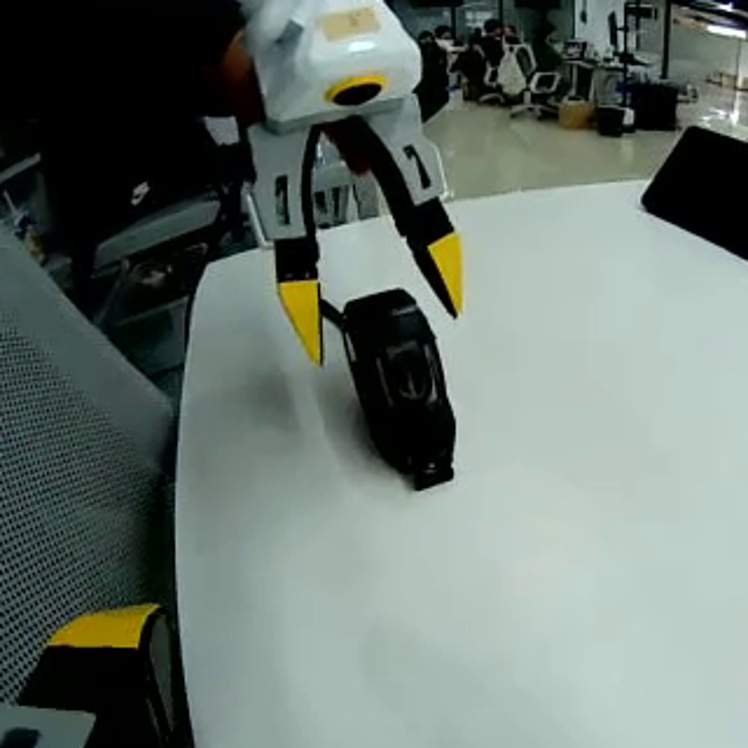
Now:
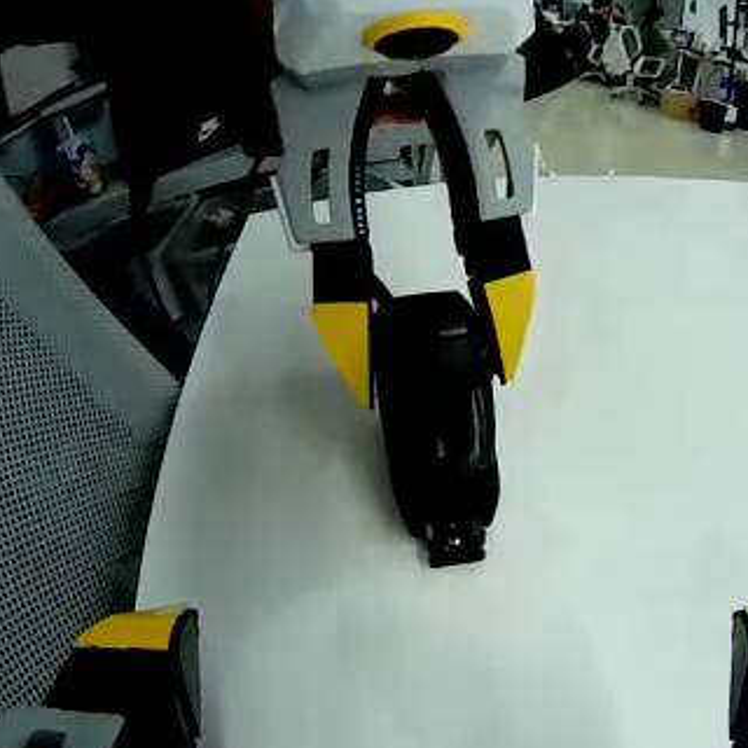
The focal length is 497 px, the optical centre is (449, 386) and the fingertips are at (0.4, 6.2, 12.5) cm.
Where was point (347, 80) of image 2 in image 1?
[305, 125]
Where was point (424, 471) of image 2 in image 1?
[395, 412]
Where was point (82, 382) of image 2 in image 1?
[93, 409]
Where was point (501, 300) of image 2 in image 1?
[441, 255]
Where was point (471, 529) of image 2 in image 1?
[440, 455]
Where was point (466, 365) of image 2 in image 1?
[417, 329]
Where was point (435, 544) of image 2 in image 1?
[415, 469]
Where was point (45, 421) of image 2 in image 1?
[69, 441]
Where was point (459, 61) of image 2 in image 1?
[378, 106]
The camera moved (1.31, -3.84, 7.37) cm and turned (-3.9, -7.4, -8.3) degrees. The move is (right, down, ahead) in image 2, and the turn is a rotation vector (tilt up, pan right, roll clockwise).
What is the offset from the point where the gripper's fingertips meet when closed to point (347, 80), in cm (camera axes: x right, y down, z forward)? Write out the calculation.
In image 1: (305, 125)
Lens distortion: large, but it has little effect on this depth
With the camera's turn undone = (305, 125) rotated by (3.9, 7.4, 8.3) degrees = (410, 73)
Parallax in x = 410 - 347 = 63 px
Pixels from centre = 410 - 449 = -39 px
Depth = (focal length · move right - pixels from centre · move ahead) / parallax = (497 · 1.31 - (-39) · 7.37) / 63 = (651.07 - (-287.43)) / 63 = 938.5 / 63 = 14.9 cm
Right of the camera ≈ -3.6 cm
Down from the camera ≈ -10.8 cm
From the fingertips = (right, down, depth) - fingertips = (-3.6, -10.8, 14.9) - (0.4, 6.2, 12.5) = (-4.0, -17.0, 2.4) cm
If I closed now, would that point be between the fingertips? no
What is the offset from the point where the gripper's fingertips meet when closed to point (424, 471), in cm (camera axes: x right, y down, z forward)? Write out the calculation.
In image 1: (395, 412)
Lens distortion: small
With the camera's turn undone = (395, 412) rotated by (3.9, 7.4, 8.3) degrees = (459, 375)
Parallax in y = 375 - 471 = -96 px
Pixels from centre = 375 - 386 = -11 px
Depth = (focal length · move down - pixels from centre · move ahead) / parallax = (497 · (-3.84) - (-11) · 7.37) / (-96) = (-1908.48 - (-81.07)) / (-96) = -1827.41 / (-96) = 19.0 cm
Right of the camera = (x - centre x) · depth / focal length = (424 - 449) · 19.0 / 497 = -1.0 cm
Down from the camera = (y - centre y) · depth / focal length = (471 - 386) · 19.0 / 497 = 3.2 cm
From the fingertips = (right, down, depth) - fingertips = (-1.0, 3.2, 19.0) - (0.4, 6.2, 12.5) = (-1.4, -3.0, 6.5) cm
If I closed now, would that point be between the fingertips? no
